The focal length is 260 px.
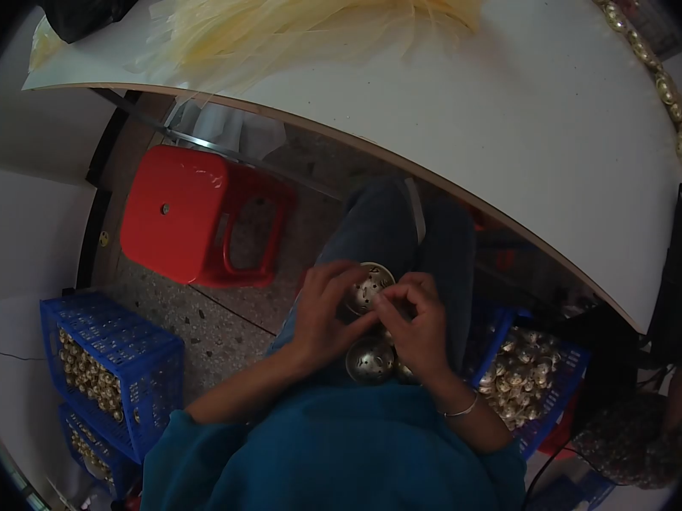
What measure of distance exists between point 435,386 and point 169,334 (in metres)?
1.080

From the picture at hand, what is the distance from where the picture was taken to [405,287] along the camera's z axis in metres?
0.253

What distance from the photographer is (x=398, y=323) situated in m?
0.238

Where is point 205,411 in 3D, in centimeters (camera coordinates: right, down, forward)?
(-16.0, 18.2, 23.7)

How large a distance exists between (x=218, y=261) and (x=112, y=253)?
95.0cm

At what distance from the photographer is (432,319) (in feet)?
0.757

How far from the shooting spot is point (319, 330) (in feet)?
0.811

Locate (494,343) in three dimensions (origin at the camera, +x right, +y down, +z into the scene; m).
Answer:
(0.351, 0.200, 0.501)

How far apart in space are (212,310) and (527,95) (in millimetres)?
1048

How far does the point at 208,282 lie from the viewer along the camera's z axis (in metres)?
0.521

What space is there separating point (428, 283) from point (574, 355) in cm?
80.3

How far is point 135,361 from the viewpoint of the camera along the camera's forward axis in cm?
66.2

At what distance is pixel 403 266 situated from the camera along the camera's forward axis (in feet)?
1.099

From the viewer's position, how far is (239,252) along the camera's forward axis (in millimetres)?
919

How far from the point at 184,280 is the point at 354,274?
41.3 centimetres

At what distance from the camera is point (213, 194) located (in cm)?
45.4

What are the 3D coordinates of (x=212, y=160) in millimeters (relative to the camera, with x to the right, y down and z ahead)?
(-255, -188, 450)
